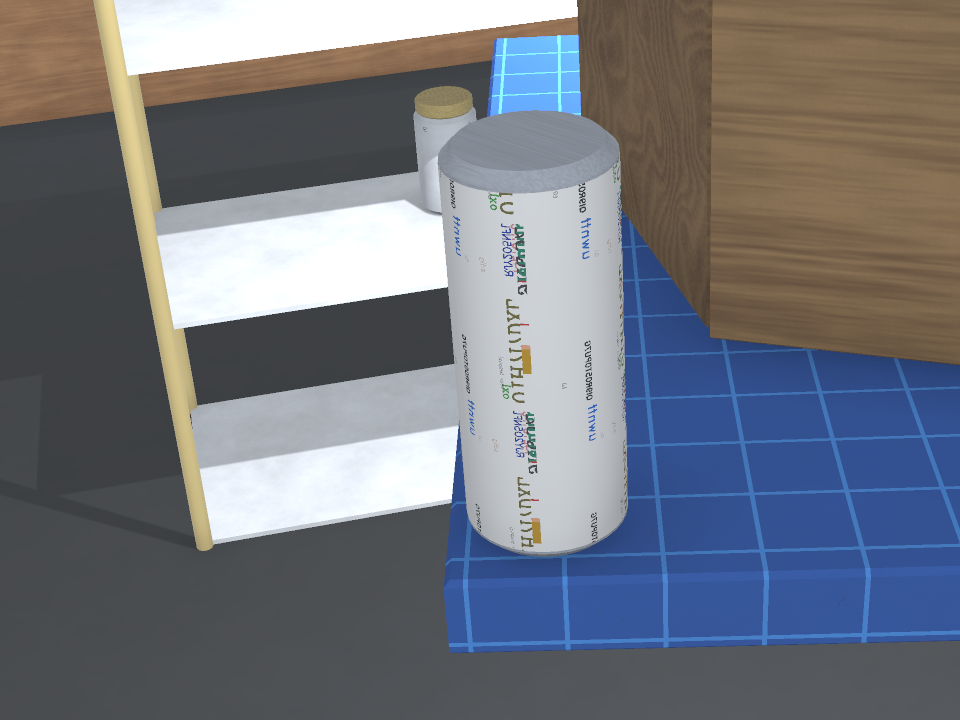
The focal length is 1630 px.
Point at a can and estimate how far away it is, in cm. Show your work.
Pixel: (537, 327)
Opposite edges: (526, 111), (546, 556)
Size in the image = sqrt((546 - 526)**2 + (556 - 111)**2) = 445 px
Actual size ~ 13.9 cm
Depth = focal length * actual size / size in the image = 1630 * 13.9 / 445 = 50.9 cm
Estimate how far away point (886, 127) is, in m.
0.563
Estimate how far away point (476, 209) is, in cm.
45.9
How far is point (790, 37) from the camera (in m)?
0.558
